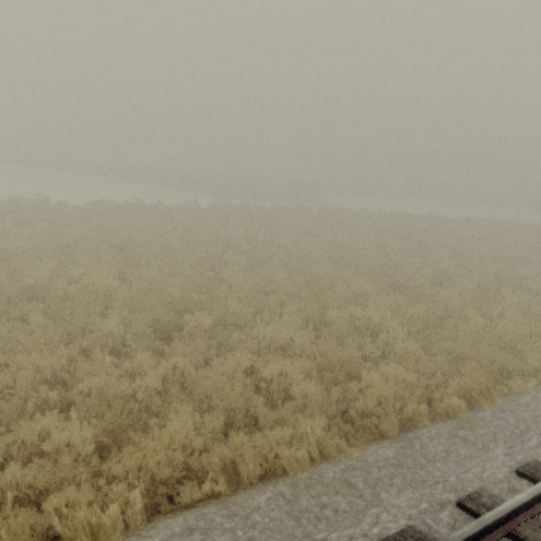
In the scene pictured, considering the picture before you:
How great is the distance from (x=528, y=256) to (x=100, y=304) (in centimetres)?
1858

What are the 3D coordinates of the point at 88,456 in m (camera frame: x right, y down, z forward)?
(-1.88, 1.90, 6.56)

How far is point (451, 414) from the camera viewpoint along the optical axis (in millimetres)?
8341

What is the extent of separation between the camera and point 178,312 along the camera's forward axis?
39.8ft

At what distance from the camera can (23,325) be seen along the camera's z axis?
11.3 meters

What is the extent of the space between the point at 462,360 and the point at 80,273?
888 centimetres

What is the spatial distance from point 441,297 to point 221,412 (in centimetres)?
911

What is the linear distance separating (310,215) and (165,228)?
1061 centimetres

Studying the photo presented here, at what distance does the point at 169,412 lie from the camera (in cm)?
808

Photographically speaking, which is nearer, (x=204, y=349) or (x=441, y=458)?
(x=441, y=458)

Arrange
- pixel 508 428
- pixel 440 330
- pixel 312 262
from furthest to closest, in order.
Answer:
pixel 312 262 > pixel 440 330 > pixel 508 428

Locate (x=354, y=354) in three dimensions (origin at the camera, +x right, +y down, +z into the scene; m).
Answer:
(1.53, 1.45, 10.66)

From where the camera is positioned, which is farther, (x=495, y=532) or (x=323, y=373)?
(x=323, y=373)

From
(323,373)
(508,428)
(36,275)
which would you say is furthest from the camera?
(36,275)

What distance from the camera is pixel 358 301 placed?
48.0 ft

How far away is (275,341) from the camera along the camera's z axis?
1092cm

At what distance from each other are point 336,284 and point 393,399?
781 cm

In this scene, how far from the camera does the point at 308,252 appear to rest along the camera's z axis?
21.1 meters

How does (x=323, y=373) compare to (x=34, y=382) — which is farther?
(x=323, y=373)

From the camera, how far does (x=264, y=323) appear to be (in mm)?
12647
